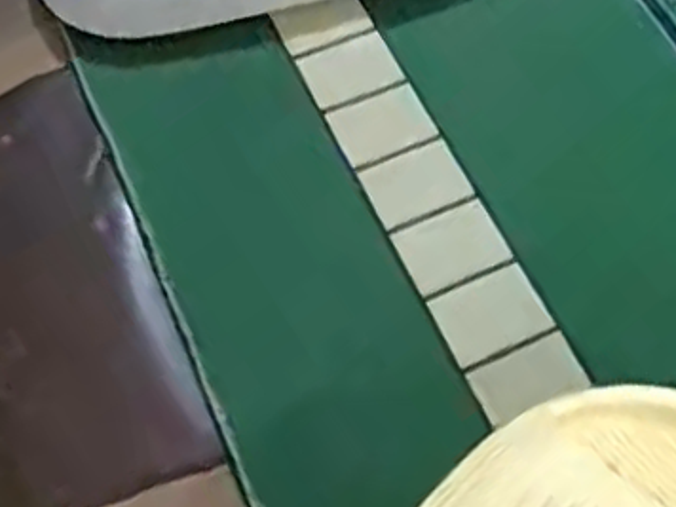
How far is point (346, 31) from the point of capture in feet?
1.526

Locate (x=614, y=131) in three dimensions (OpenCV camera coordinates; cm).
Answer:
(11.3, -4.9, 44.1)

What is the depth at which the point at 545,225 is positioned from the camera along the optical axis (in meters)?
0.424

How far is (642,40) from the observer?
46.0 centimetres

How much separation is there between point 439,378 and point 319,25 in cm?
16.5

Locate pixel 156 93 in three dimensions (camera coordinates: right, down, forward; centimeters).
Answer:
(-7.5, -6.6, 45.5)

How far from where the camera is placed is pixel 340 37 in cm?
46.5

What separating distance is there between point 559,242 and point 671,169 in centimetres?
5.6

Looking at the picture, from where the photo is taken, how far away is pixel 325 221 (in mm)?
427

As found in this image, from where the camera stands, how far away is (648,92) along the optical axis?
448 mm

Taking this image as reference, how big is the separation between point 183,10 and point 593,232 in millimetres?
194

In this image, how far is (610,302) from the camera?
412mm

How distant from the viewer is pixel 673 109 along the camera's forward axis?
44.3 centimetres

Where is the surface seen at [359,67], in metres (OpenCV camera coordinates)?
(0.009, -0.078, 0.457)

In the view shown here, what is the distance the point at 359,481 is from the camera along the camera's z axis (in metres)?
0.390
